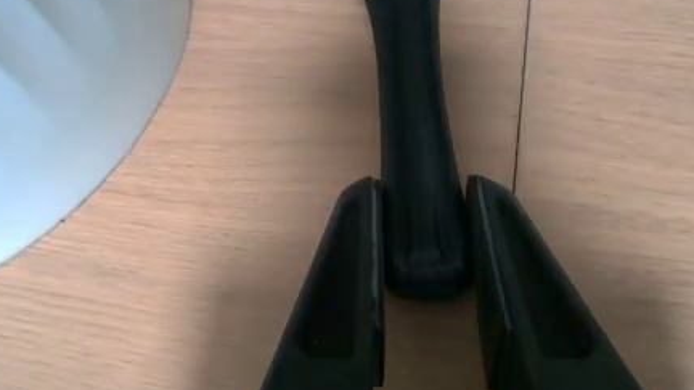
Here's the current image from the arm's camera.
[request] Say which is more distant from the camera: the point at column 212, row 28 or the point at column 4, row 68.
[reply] the point at column 212, row 28
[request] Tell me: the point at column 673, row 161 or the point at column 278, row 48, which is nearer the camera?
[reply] the point at column 673, row 161
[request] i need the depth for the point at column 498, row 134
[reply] approx. 5 inches
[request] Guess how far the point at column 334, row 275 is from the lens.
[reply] approx. 4 inches
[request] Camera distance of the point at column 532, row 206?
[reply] approx. 5 inches
